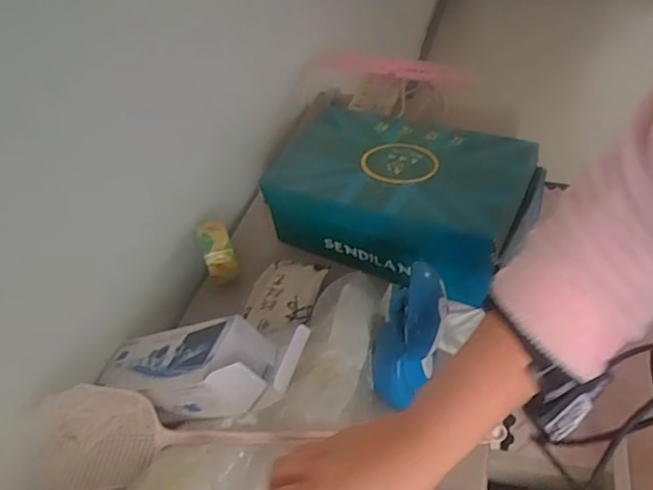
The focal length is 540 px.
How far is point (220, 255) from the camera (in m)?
0.69
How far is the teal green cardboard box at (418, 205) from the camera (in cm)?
75.4
